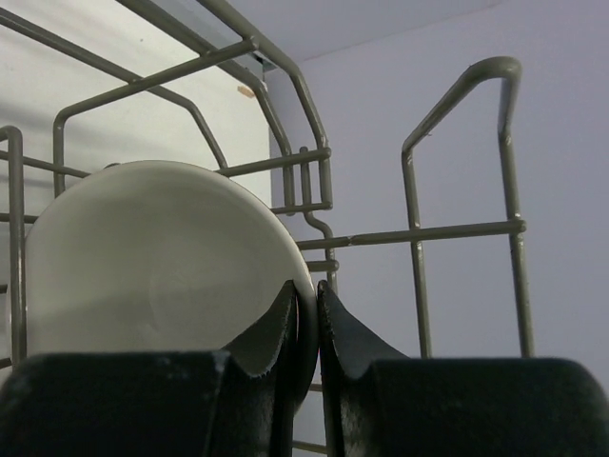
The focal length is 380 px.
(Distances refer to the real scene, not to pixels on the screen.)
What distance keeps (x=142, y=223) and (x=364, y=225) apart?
319 millimetres

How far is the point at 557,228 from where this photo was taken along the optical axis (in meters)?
0.365

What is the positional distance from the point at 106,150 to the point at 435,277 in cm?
33.3

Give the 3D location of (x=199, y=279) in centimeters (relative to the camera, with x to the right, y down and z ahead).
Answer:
(-5.1, 2.0, 16.9)

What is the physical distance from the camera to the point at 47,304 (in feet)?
0.480

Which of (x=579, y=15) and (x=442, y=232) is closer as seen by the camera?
(x=442, y=232)

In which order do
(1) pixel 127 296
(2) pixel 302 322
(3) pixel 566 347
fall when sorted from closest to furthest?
(2) pixel 302 322 → (1) pixel 127 296 → (3) pixel 566 347

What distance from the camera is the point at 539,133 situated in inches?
14.66

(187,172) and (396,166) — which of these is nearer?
(187,172)

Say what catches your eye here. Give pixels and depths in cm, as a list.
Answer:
- pale bowl (153, 268): 16.8 cm

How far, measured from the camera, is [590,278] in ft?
1.158

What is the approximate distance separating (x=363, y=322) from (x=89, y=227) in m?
0.347

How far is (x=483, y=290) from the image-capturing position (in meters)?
0.390

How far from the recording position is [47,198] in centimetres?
20.2

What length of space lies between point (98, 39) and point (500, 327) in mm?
424

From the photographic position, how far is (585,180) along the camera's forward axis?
14.01 inches

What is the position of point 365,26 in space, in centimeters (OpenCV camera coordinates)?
(6.0, -23.1, 41.1)

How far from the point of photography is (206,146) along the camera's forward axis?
33.1cm
